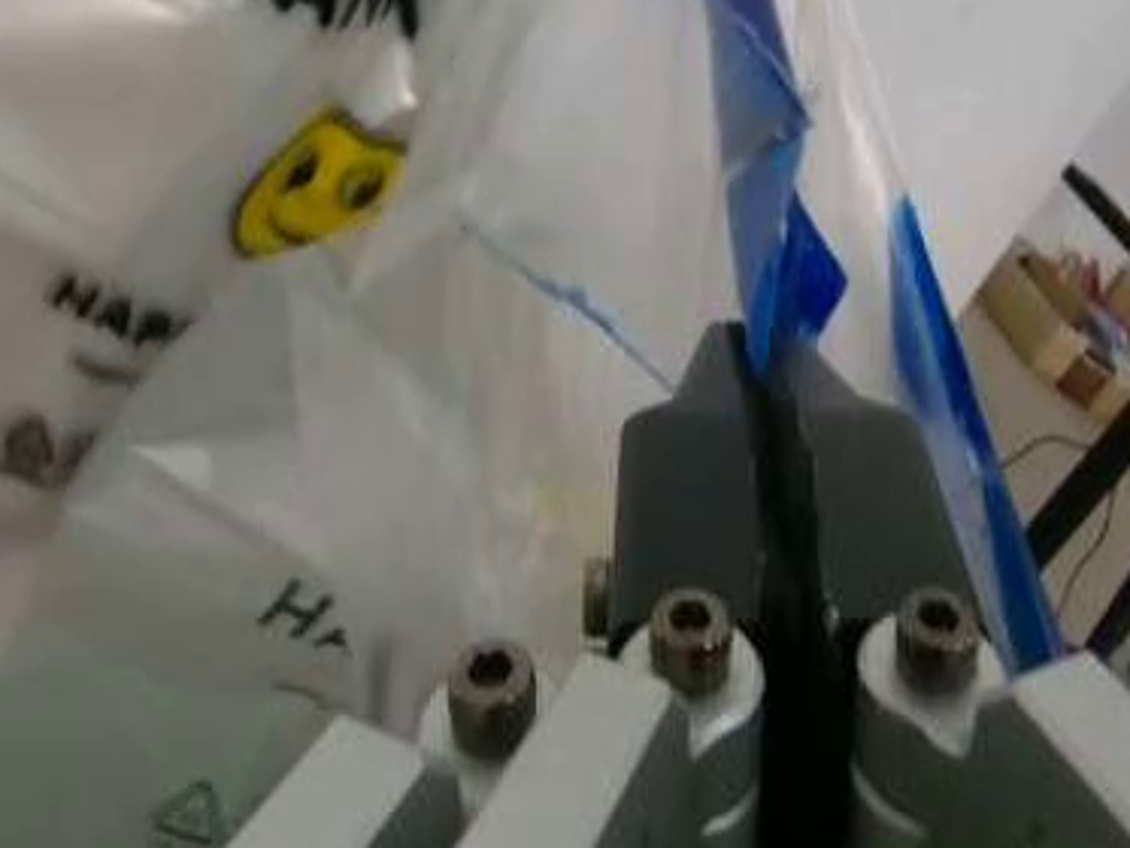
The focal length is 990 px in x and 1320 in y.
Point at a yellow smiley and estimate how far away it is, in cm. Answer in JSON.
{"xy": [325, 186], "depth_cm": 44.8}
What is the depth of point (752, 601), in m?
0.094
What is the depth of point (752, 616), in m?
0.093
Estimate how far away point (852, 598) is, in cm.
9.4
